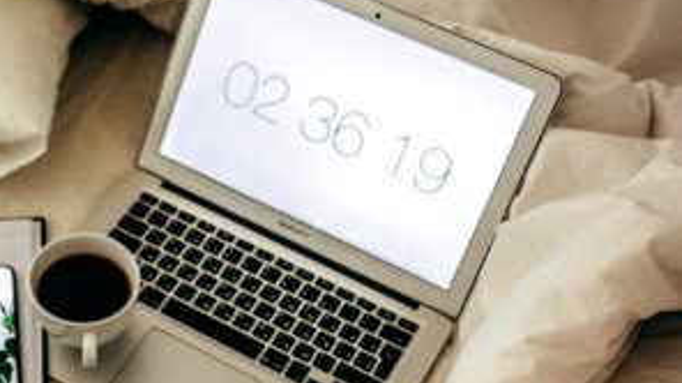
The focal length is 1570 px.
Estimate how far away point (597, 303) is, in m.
1.193
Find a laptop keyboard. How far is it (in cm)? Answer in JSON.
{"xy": [263, 305], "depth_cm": 140.2}
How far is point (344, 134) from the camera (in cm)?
141.0
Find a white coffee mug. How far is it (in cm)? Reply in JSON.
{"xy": [84, 291], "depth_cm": 135.2}
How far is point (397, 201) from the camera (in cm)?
140.1
